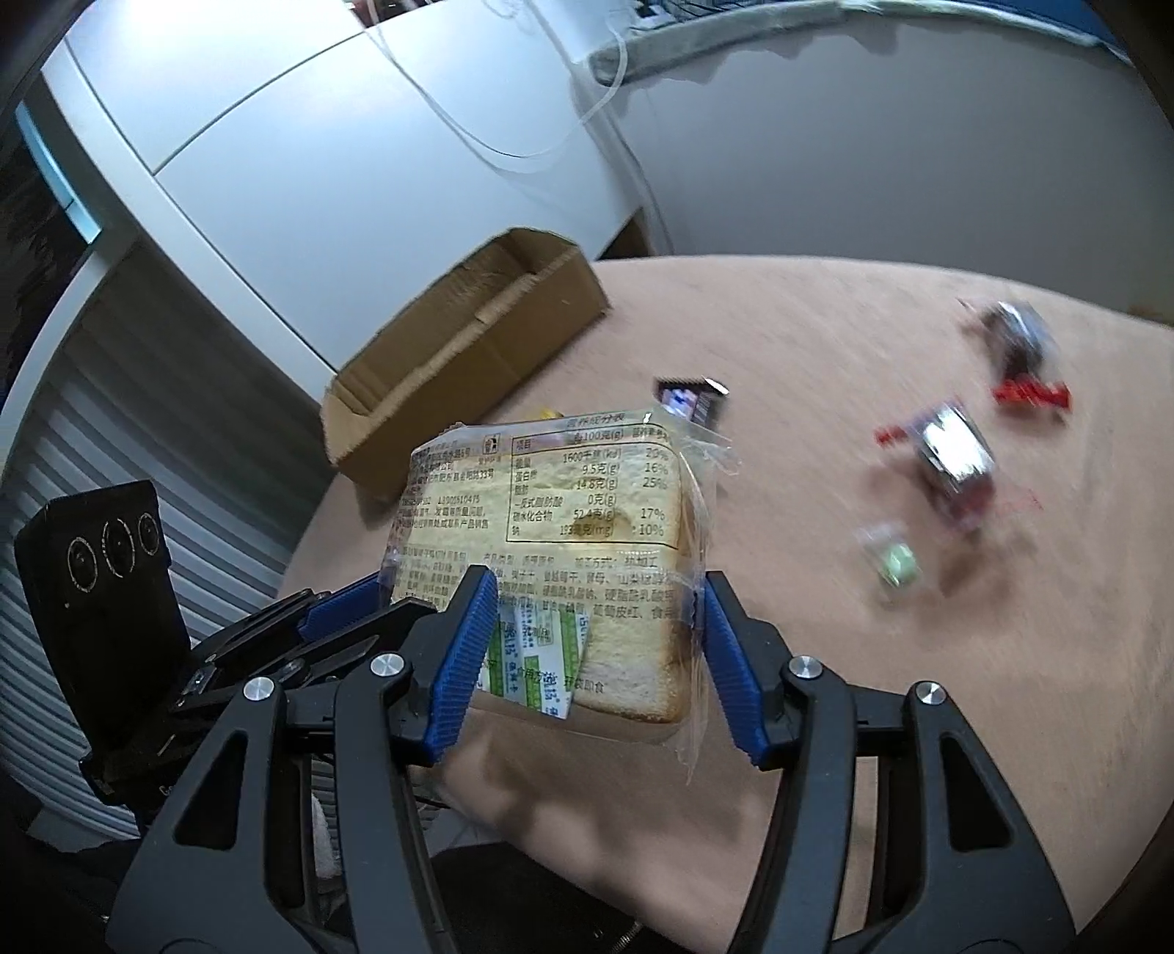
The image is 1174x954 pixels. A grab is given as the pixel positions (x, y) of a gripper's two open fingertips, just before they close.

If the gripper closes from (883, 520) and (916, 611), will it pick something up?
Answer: Yes

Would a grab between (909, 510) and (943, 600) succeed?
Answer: No

